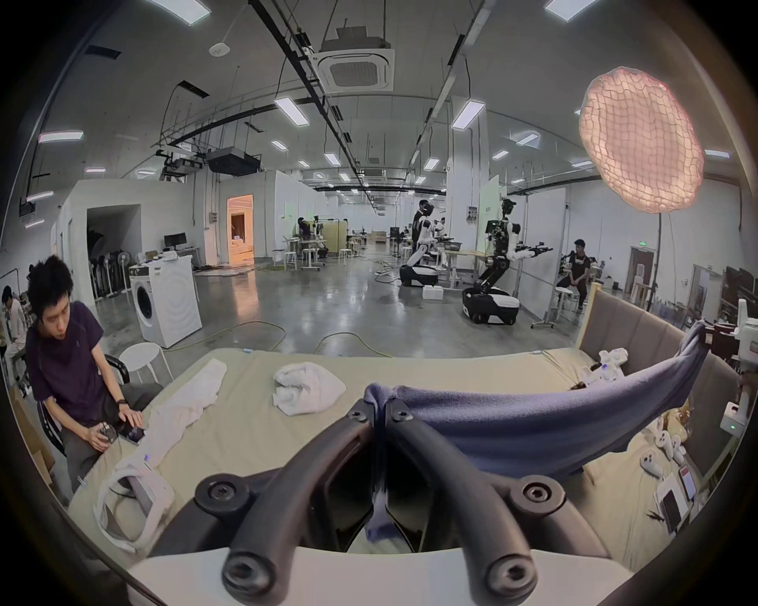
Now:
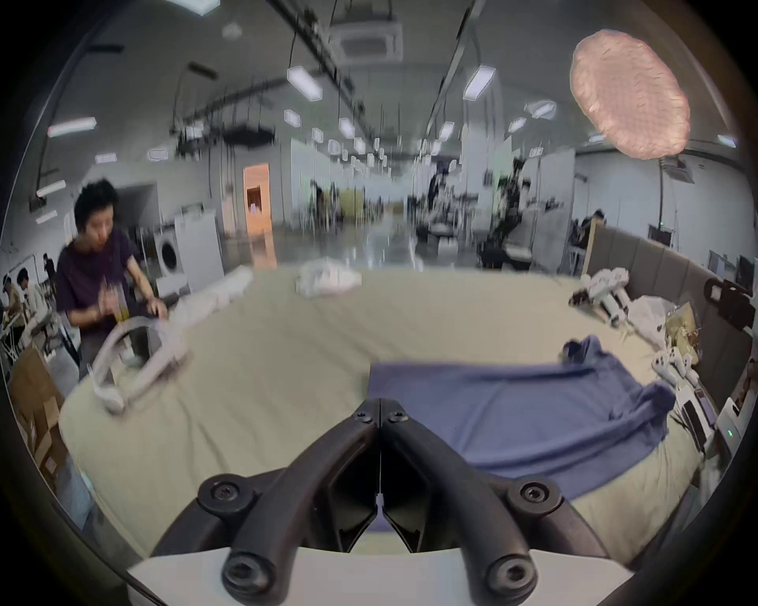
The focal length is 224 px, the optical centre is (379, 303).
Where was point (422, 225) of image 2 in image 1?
[406, 265]
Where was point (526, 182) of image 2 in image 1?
[516, 228]
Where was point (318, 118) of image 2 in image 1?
[305, 145]
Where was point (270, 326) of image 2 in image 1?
[248, 466]
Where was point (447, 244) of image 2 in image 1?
[431, 289]
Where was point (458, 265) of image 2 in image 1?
[443, 315]
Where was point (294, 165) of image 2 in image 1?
[278, 195]
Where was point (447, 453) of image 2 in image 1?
on the gripper
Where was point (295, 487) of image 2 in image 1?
on the gripper
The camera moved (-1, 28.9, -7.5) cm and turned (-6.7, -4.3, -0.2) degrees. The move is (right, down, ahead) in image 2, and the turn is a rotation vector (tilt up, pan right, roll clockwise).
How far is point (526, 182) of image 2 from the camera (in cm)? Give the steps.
Match in image 1: (516, 228)
Lens distortion: too large to triangulate
Estimated depth ≈ 192.0 cm
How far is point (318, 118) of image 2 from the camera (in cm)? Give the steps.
Match in image 1: (305, 145)
Lens distortion: too large to triangulate
Estimated depth ≈ 537.8 cm
